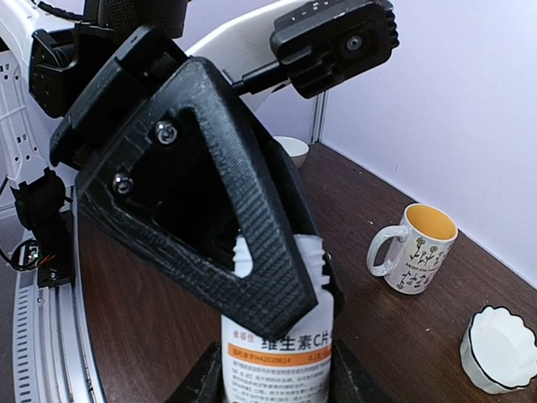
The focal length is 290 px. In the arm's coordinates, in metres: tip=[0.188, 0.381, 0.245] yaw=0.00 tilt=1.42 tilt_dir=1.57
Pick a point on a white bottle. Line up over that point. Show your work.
White bottle: at (286, 369)
Going straight down, the gripper lands at: (277, 352)
Error right in the image ≈ 0.002 m
Error up in the image ≈ -0.017 m
Image right, in the arm's axes = (cos(yaw), sin(yaw)) = (cos(0.00), sin(0.00)) = (1.000, 0.000)
Image up, in the arm's axes = (-sin(yaw), cos(yaw)) = (0.000, 1.000)
Move = error right × image right + error up × image up = 0.002 × (1.000, 0.000) + (-0.017) × (0.000, 1.000) = (0.002, -0.017) m
New position = tip + move = (0.188, 0.381) + (0.002, -0.017) = (0.190, 0.364) m
Length of the move = √(0.002² + (-0.017)²) = 0.017 m
Already lined up (within 0.02 m)? 0.017 < 0.02, so yes
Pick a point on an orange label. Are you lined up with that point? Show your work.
Orange label: at (248, 356)
Going straight down, the gripper lands at: (277, 352)
Error right in the image ≈ -0.008 m
Error up in the image ≈ -0.014 m
Image right, in the arm's axes = (cos(yaw), sin(yaw)) = (cos(0.00), sin(0.00)) = (1.000, 0.000)
Image up, in the arm's axes = (-sin(yaw), cos(yaw)) = (0.000, 1.000)
Move = error right × image right + error up × image up = -0.008 × (1.000, 0.000) + (-0.014) × (0.000, 1.000) = (-0.008, -0.014) m
New position = tip + move = (0.188, 0.381) + (-0.008, -0.014) = (0.180, 0.367) m
Length of the move = √((-0.008)² + (-0.014)²) = 0.016 m
Lined up (within 0.02 m)? 0.016 < 0.02, so yes
